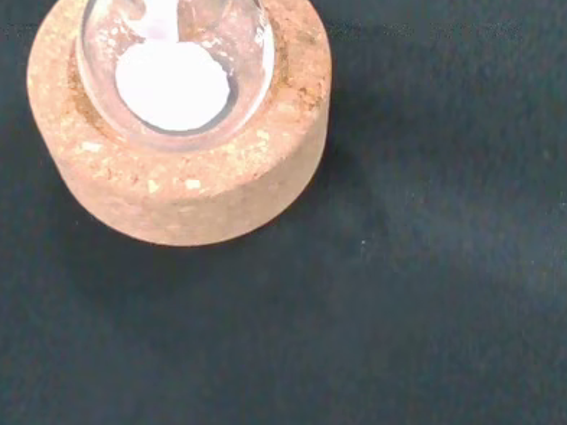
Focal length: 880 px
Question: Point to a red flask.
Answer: not found

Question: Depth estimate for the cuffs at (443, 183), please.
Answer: not in this picture

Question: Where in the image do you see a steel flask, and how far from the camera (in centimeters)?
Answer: steel flask not found

Question: ok so the flask at (175, 78) and point (374, 144), which one is further away from the camera in this shot
Answer: point (374, 144)

